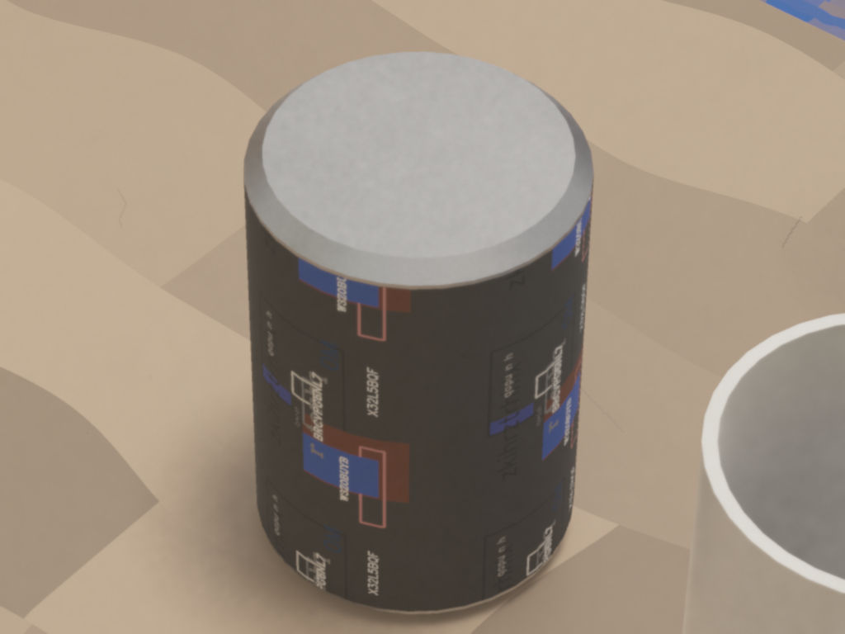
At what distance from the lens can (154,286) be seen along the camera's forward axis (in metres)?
0.80

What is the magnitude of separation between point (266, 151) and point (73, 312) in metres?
0.14

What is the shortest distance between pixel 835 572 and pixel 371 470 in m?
0.10

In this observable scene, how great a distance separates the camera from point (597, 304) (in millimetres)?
794

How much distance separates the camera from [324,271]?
64.9 cm

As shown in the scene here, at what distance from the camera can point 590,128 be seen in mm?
843

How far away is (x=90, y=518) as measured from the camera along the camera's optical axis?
2.430ft

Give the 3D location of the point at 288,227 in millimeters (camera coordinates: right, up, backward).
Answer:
(-28, 18, -653)

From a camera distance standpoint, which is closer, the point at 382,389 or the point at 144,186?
the point at 382,389

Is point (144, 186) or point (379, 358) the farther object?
point (144, 186)

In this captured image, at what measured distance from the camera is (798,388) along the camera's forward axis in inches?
25.30

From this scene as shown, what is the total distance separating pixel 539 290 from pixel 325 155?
0.05m

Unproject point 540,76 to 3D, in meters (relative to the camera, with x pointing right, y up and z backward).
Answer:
(0.032, 0.065, -0.858)

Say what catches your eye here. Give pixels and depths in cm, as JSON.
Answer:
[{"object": "can", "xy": [417, 328], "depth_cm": 65.3}]

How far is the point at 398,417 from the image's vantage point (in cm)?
67.1

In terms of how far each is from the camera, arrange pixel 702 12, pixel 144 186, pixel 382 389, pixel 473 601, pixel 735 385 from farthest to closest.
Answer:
pixel 702 12, pixel 144 186, pixel 473 601, pixel 382 389, pixel 735 385

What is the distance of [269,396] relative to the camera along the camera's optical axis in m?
0.69

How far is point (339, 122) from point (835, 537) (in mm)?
138
